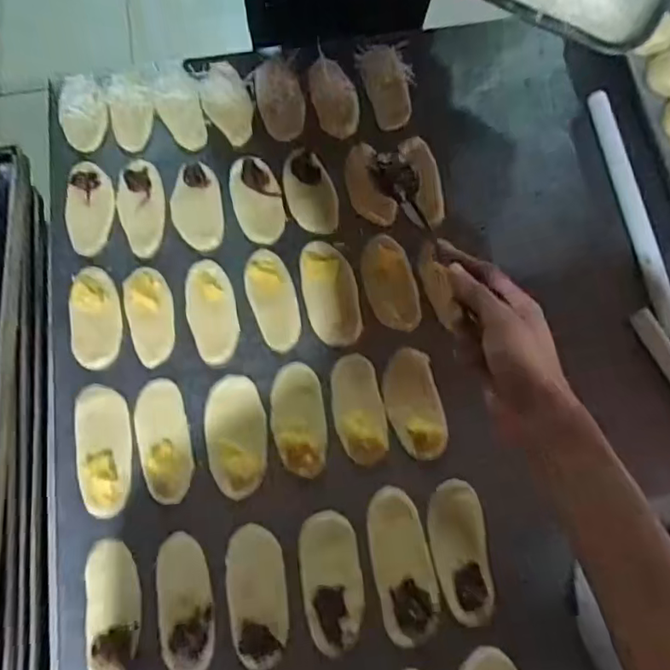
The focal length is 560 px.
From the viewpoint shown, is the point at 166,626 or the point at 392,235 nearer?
the point at 166,626

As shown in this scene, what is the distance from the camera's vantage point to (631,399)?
1.857ft

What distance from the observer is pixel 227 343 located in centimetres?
58.2

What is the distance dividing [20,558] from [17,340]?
20.6 cm

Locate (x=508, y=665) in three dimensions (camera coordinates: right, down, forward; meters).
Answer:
(0.153, 0.292, 0.495)

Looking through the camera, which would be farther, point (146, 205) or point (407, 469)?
point (146, 205)

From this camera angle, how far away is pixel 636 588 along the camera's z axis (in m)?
0.327

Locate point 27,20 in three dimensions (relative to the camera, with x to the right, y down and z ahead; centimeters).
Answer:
(-92.9, -95.0, 169.5)

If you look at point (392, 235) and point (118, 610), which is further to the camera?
point (392, 235)

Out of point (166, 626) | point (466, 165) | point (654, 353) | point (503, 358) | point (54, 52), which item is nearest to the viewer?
point (503, 358)

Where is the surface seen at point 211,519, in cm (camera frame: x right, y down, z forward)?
(-11.7, 17.5, 53.2)

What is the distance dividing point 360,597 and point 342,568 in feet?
0.101

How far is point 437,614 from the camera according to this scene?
514mm

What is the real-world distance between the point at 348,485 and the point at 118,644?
0.247 meters

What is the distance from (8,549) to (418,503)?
376 millimetres

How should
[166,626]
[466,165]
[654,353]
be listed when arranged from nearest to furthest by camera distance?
[166,626] < [654,353] < [466,165]

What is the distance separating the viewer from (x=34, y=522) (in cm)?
54.6

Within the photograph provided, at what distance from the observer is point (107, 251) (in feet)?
2.000

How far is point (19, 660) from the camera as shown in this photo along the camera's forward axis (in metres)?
0.491

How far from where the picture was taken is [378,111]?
657 mm

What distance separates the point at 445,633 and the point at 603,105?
0.586 m

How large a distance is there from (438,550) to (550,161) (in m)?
0.440

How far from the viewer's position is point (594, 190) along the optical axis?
623 mm
